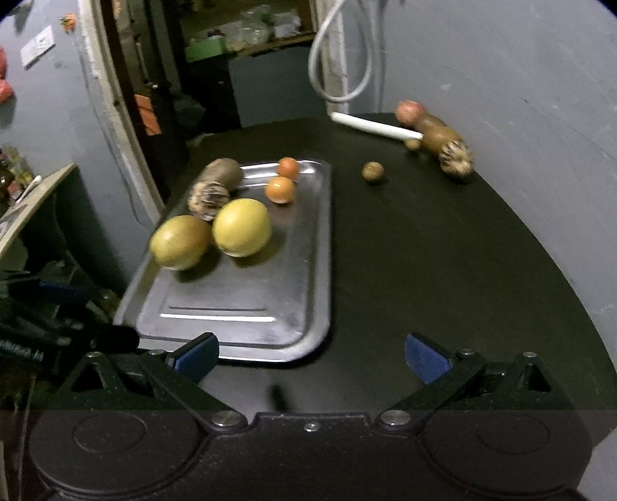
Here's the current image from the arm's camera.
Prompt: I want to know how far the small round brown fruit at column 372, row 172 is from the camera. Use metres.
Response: 0.352 metres

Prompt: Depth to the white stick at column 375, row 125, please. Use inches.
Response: 18.6 inches

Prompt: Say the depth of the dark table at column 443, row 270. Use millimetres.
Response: 258 millimetres

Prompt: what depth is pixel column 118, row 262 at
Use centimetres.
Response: 110.6 centimetres

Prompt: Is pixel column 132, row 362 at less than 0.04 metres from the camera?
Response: No

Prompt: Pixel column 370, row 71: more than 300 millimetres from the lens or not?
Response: Yes

